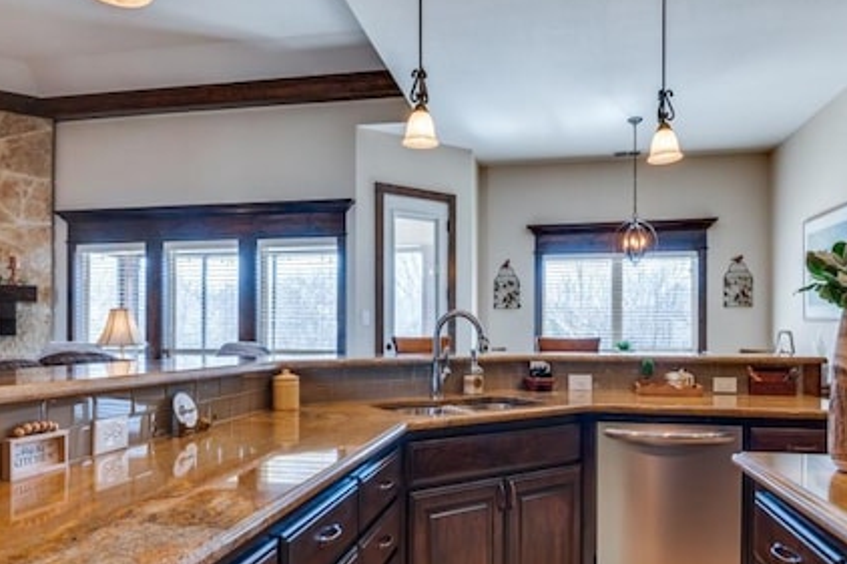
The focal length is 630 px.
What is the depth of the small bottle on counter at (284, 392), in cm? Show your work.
Endpoints: (286, 368), (286, 411)
True span ≈ 16.7 cm
Apparent span = 411 - 368 = 43 px
Depth = focal length × true span / apparent span = 630 × 16.7 / 43 = 244.7 cm
